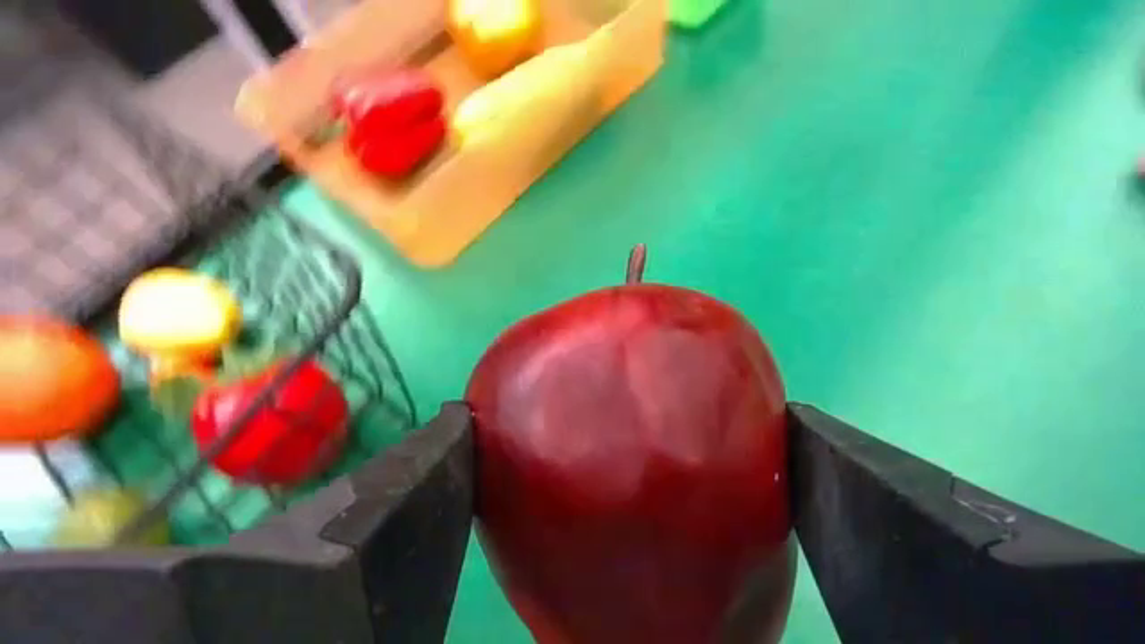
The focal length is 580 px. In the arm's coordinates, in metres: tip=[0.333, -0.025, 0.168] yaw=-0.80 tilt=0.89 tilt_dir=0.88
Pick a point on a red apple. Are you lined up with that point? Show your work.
Red apple: at (630, 455)
Going straight down, the gripper lands at: (631, 428)
Offset right in the picture ≈ 0.000 m
Offset up in the picture ≈ -0.011 m
Picture right, in the arm's axes = (cos(yaw), sin(yaw)) = (cos(-0.80), sin(-0.80)) = (0.697, -0.717)
Picture up, in the arm's axes = (-sin(yaw), cos(yaw)) = (0.717, 0.697)
Move = offset right × picture right + offset up × picture up = 0.000 × (0.697, -0.717) + (-0.011) × (0.717, 0.697) = (-0.008, -0.008) m
New position = tip + move = (0.333, -0.025) + (-0.008, -0.008) = (0.325, -0.033) m
Length of the move = √((-0.008)² + (-0.008)²) = 0.011 m
Lined up (within 0.02 m)? 0.011 < 0.02, so yes
